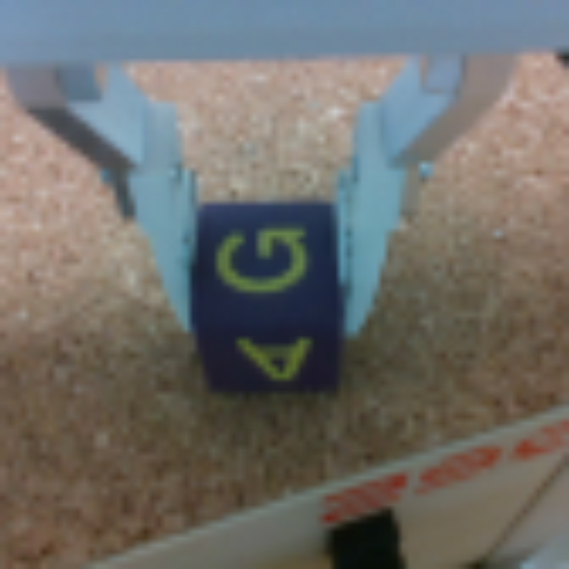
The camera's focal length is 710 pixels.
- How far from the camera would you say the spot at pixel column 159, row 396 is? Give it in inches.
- 7.6 in
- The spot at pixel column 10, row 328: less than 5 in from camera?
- no
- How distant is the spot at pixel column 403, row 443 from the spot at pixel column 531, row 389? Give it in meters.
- 0.038 m
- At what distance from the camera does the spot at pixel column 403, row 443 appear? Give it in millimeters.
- 184 mm
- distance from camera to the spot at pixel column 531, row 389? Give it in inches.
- 7.4 in
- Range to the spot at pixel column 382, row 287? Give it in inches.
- 8.2 in
